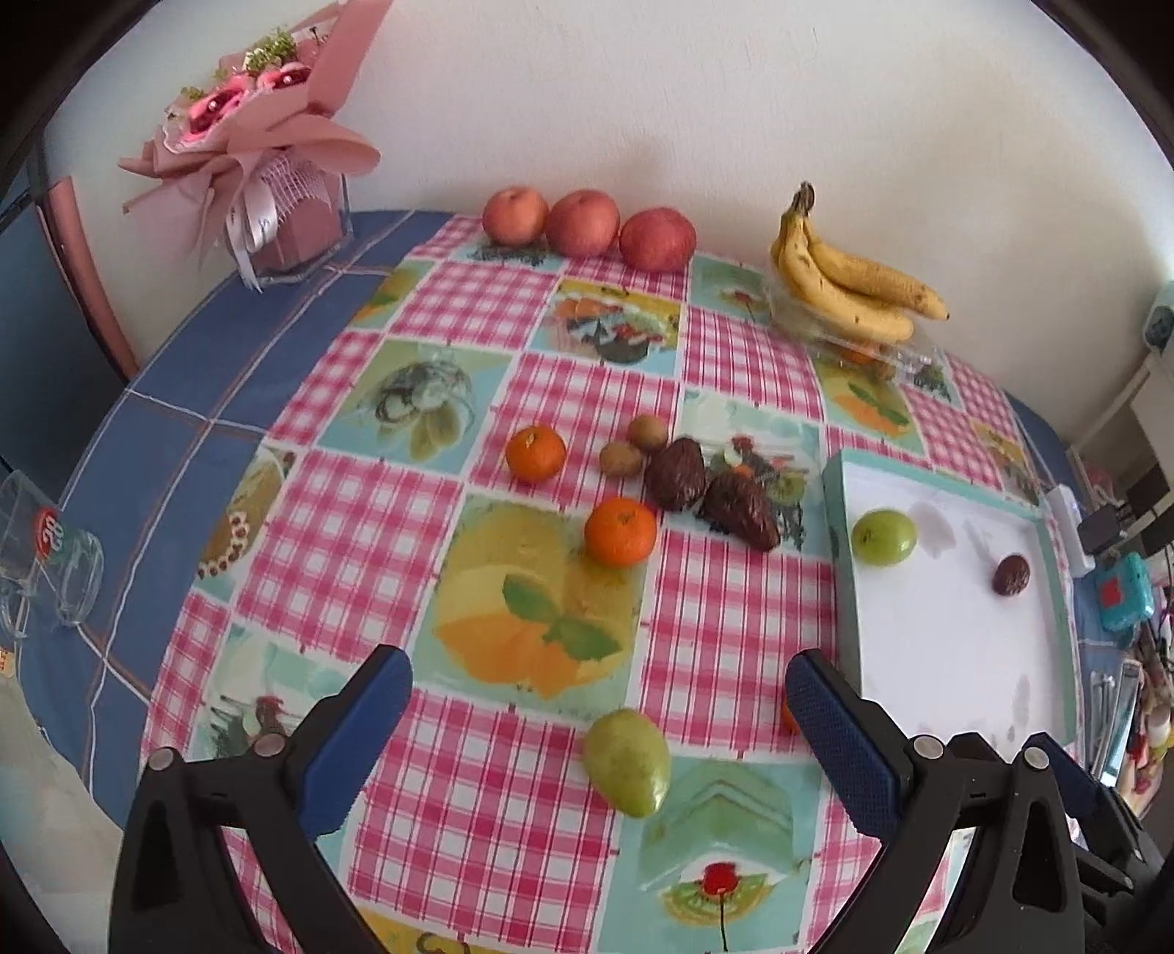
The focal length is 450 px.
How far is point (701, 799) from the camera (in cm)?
19.2
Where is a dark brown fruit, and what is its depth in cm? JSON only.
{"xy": [735, 505], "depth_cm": 25.3}
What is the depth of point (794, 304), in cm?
33.1
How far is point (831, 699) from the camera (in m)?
0.082
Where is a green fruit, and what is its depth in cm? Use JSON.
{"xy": [625, 750], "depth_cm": 17.2}
